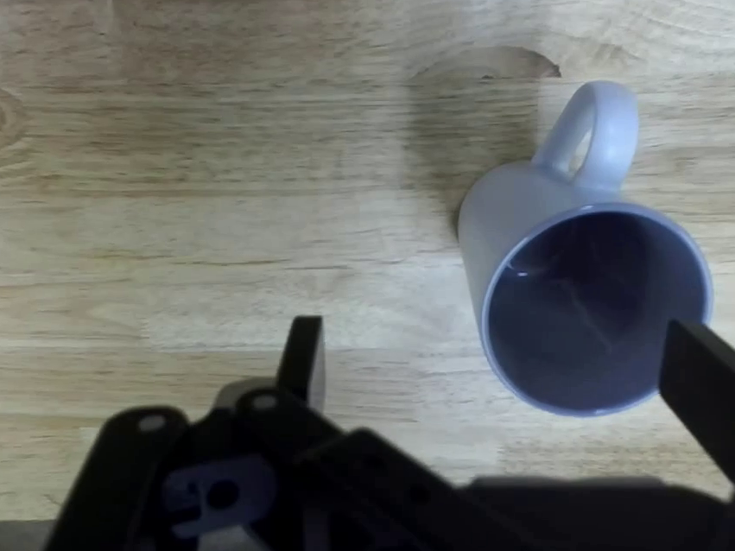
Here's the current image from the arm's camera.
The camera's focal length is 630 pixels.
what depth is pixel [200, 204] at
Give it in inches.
13.7 inches.
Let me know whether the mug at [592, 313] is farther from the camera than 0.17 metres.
Yes.
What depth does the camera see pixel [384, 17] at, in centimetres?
31.3 centimetres.
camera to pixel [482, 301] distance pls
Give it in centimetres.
22.9 centimetres.
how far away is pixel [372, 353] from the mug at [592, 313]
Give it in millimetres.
134 millimetres.
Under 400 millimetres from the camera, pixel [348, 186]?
Yes.
